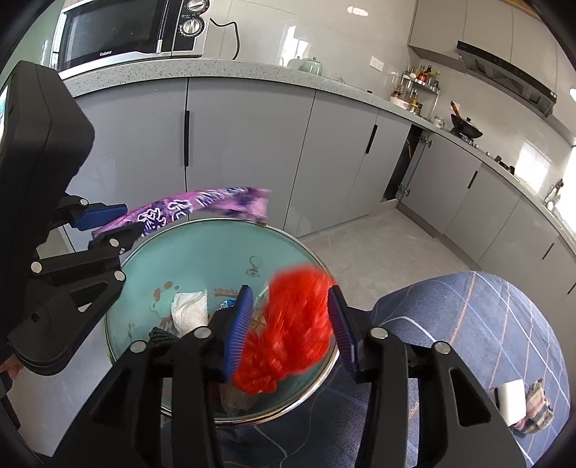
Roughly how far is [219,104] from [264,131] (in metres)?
0.173

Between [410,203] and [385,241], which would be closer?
[385,241]

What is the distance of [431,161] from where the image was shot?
4.518 ft

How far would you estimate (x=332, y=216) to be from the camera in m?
1.164

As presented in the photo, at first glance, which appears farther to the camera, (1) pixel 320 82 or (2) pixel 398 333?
(1) pixel 320 82

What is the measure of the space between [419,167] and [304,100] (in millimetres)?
1316

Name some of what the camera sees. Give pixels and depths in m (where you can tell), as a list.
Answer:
- blue plaid cushion (486, 324)
- floor (378, 245): 1.306 m
- blurred red mesh bag (291, 324)

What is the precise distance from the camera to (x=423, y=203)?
1.540 meters

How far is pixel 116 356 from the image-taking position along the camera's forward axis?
11.6 centimetres

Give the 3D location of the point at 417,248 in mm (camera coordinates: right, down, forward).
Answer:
(901, 88, 1372)

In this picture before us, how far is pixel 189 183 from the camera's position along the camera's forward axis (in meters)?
0.576

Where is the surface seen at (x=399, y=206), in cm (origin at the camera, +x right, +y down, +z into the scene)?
(94.9, -25.9, 173.1)

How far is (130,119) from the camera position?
1.180 feet

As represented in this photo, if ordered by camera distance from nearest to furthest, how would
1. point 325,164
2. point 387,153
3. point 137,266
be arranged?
point 137,266
point 325,164
point 387,153

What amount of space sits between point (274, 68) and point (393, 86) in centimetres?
175.1

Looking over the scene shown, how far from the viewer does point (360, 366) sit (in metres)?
0.064

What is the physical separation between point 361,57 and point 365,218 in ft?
4.066

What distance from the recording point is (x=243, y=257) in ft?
0.967
